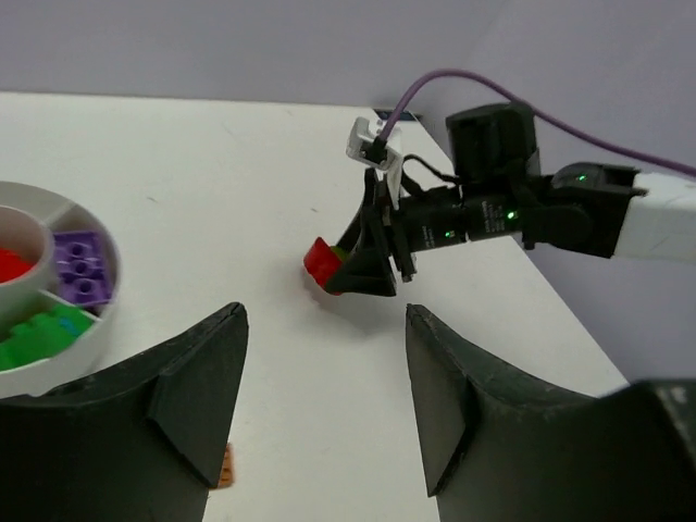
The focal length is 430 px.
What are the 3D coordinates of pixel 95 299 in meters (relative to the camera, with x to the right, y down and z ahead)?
(-0.174, 0.025, 0.302)

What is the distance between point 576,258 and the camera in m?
0.769

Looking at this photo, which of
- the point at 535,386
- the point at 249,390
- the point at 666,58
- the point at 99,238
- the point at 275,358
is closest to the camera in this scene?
the point at 535,386

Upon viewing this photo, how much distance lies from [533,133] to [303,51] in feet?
1.329

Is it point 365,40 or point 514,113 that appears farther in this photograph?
point 365,40

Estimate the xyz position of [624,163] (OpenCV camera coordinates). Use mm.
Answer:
(462, -164, 684)

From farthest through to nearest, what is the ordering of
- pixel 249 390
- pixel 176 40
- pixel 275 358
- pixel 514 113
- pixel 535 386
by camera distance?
1. pixel 176 40
2. pixel 275 358
3. pixel 249 390
4. pixel 514 113
5. pixel 535 386

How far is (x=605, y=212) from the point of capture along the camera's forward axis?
330 mm

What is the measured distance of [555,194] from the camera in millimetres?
346

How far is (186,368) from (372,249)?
32.4cm

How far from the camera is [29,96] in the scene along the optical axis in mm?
471

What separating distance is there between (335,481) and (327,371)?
4.17 inches

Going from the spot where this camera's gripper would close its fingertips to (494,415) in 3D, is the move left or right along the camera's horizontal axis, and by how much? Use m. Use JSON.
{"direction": "right", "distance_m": 0.028}

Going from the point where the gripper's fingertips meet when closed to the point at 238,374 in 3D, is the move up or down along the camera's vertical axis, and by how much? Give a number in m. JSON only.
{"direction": "down", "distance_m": 0.020}

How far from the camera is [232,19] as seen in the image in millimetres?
528

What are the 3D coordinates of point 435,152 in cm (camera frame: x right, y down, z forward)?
(18.8, -22.1, 83.8)

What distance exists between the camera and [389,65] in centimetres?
75.5

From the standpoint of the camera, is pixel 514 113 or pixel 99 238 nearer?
pixel 99 238

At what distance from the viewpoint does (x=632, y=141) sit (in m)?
0.672

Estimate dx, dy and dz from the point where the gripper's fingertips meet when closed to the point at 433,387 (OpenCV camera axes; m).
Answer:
(0.028, 0.013, -0.045)

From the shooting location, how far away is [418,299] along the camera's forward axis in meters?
0.575

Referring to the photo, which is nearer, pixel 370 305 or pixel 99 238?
pixel 99 238

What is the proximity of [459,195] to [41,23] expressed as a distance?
451 mm

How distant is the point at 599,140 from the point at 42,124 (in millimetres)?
787

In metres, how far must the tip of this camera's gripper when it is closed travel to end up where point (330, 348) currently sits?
0.327

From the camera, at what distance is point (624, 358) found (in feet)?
2.429

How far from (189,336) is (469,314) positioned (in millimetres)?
546
